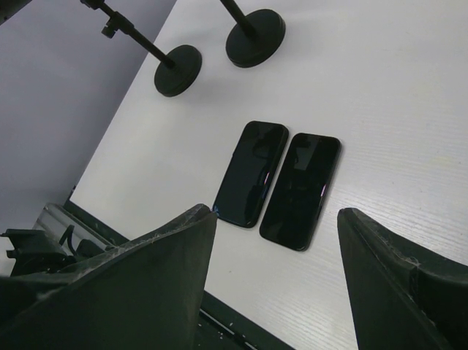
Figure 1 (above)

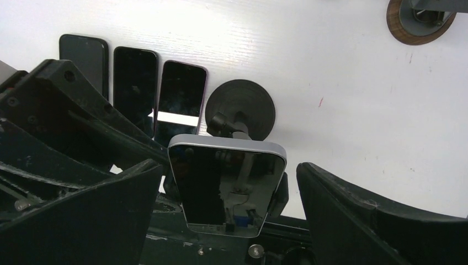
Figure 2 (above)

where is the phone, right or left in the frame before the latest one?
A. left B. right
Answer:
B
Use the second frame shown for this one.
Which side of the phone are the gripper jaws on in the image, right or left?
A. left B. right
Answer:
B
